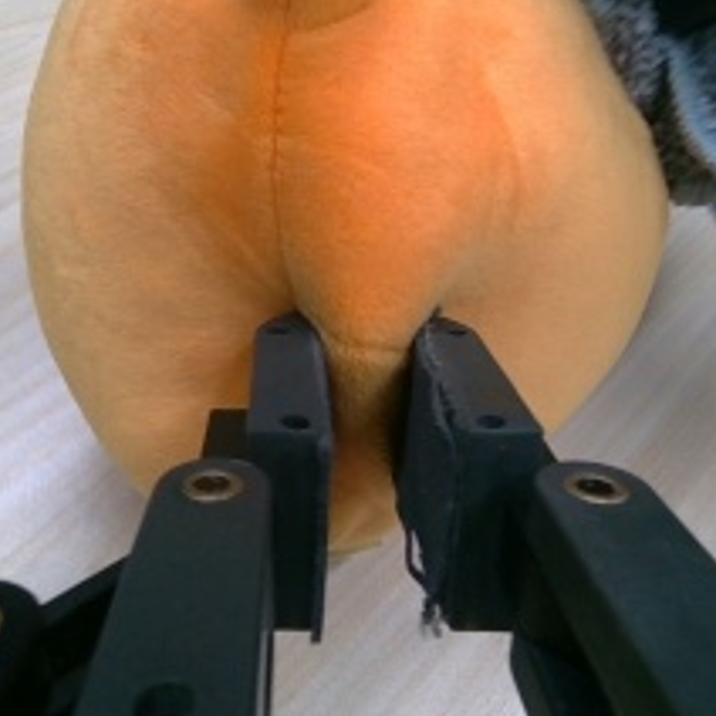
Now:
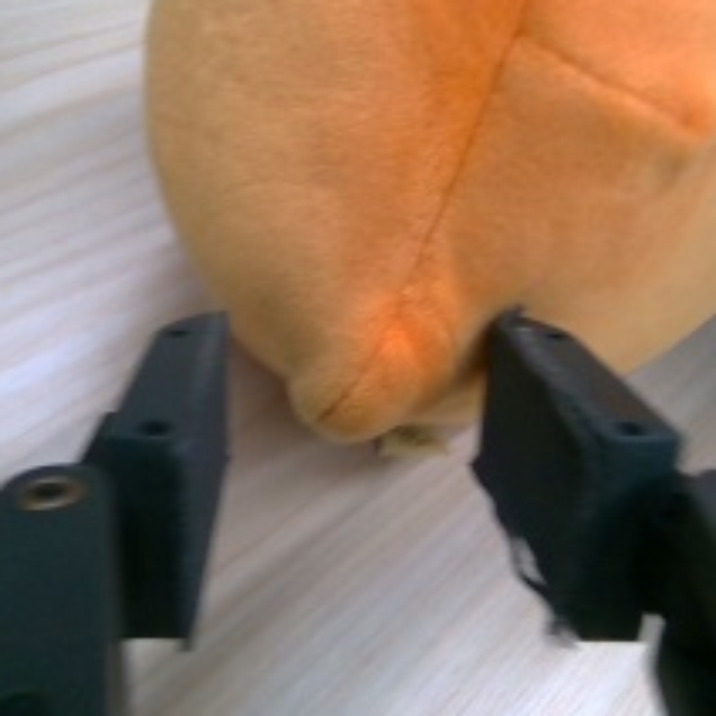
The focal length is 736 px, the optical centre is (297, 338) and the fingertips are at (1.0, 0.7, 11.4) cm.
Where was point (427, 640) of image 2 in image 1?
[380, 711]
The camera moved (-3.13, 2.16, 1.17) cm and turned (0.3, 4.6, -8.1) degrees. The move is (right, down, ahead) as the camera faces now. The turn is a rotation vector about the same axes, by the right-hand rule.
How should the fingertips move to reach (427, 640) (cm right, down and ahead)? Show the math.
Match in image 1: (380, 711)
Lens distortion: small
With the camera's turn undone = (380, 711) rotated by (-0.3, -4.6, 8.1) degrees = (267, 719)
Disparity in x = 267 - 427 = -160 px
Pixels from centre = 267 - 297 = -30 px
Depth = (focal length · move right - pixels from centre · move ahead) / disparity = (736 · (-3.13) - (-30) · 1.17) / (-160) = (-2303.68 - (-35.1)) / (-160) = -2268.58 / (-160) = 14.2 cm
Right of the camera = (x - centre x) · depth / focal length = (427 - 297) · 14.2 / 736 = 2.5 cm
Down from the camera = (y - centre y) · depth / focal length = (640 - 338) · 14.2 / 736 = 5.8 cm
Offset = (right, down, depth) - fingertips = (2.5, 5.8, 14.2) - (1.0, 0.7, 11.4) = (1.5, 5.1, 2.8) cm
Between the fingers? no
